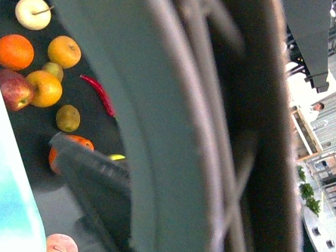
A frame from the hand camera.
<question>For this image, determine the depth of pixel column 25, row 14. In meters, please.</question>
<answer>The camera is 0.699 m from pixel column 25, row 14.</answer>
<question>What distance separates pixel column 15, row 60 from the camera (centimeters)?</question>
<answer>Estimated at 61.1 cm.</answer>
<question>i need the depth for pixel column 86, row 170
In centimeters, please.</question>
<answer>About 10.8 cm.</answer>
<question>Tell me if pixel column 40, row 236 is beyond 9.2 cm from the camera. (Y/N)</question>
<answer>Y.</answer>
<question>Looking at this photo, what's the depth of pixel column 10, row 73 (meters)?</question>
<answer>0.582 m from the camera.</answer>
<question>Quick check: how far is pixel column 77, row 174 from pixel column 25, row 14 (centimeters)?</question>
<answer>approx 71.2 cm</answer>
